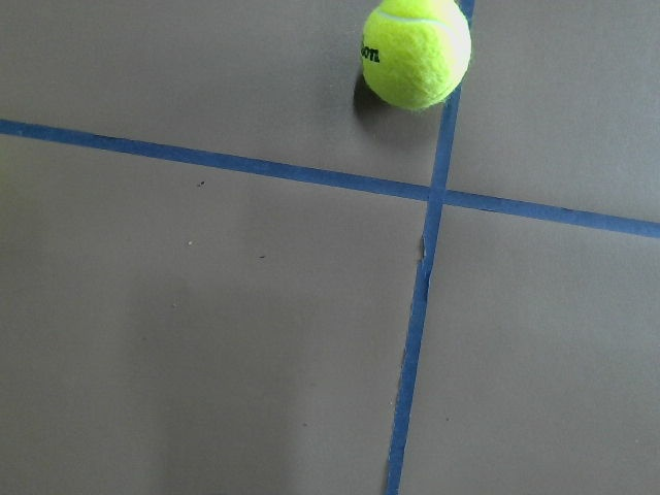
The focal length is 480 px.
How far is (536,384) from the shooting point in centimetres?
31.9

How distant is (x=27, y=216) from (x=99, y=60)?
0.387 feet

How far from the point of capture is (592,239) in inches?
12.68

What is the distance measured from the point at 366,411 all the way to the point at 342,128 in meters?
0.192

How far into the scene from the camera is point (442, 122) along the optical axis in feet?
1.067

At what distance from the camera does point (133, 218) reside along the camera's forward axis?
0.325m

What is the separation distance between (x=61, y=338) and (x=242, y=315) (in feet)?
0.406

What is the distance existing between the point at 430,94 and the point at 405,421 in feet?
0.689

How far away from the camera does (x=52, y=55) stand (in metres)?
0.329

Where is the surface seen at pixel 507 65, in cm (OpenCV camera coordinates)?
(12.1, -12.4, 32.7)

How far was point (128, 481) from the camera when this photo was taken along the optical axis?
0.318m

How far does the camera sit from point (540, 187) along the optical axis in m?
0.324

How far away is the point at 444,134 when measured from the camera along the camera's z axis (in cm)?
32.5

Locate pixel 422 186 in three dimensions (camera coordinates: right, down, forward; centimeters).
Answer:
(6.2, -4.1, 32.4)

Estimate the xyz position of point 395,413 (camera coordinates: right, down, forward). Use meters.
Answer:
(0.043, 0.112, 0.318)

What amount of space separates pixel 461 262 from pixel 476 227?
2.6 centimetres

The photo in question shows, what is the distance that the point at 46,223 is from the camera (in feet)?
1.065

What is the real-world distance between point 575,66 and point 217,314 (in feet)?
0.976
